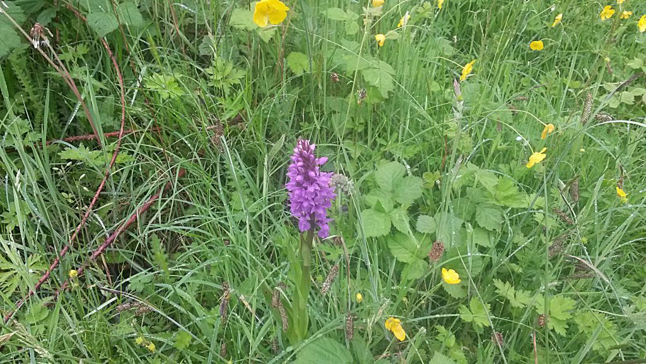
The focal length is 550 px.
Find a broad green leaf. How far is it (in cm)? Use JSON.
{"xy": [409, 248], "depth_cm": 50.8}
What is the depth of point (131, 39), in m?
0.706
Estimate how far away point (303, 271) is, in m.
0.417
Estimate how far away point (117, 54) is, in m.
0.690
